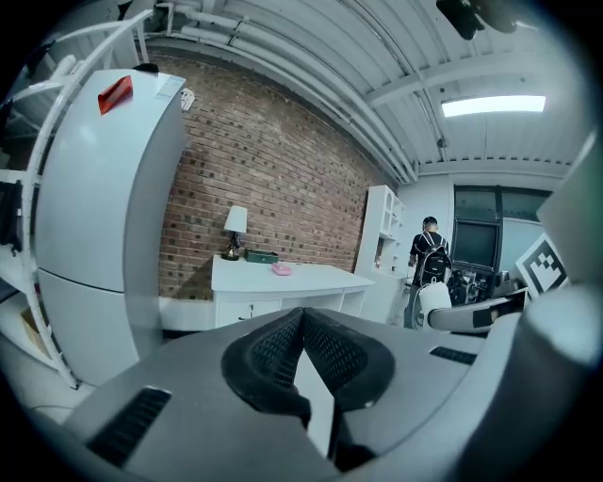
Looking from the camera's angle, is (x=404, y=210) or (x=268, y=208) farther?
(x=404, y=210)

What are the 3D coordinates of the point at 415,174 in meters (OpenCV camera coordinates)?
(2.511, -1.452, 2.570)

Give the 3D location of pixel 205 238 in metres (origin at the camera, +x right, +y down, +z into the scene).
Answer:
(-0.772, -0.002, 0.989)

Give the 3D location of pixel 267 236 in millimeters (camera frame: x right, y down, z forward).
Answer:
(-348, -20, 1303)

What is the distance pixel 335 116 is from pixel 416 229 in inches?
110.78

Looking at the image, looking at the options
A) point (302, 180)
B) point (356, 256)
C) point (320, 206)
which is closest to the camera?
point (302, 180)

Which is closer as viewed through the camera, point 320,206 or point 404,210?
point 320,206

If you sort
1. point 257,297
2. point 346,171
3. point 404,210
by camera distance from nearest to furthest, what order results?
1. point 257,297
2. point 346,171
3. point 404,210

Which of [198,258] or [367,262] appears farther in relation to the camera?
[367,262]

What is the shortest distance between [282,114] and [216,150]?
80.7cm

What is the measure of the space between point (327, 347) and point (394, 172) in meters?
3.497

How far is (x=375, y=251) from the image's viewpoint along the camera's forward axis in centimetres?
192.2

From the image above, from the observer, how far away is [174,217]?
83.2cm

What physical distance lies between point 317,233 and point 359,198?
40.57 inches

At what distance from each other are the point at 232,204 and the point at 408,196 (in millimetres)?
3686

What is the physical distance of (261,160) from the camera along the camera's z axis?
1.172 meters

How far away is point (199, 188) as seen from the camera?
0.913 m

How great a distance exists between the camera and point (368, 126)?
1.582 metres

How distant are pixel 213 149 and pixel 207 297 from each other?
1.225 meters

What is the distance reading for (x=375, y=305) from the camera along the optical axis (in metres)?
1.749

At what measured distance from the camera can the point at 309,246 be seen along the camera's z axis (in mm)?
1621

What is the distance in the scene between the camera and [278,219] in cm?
135.1

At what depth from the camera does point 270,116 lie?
1.143 metres
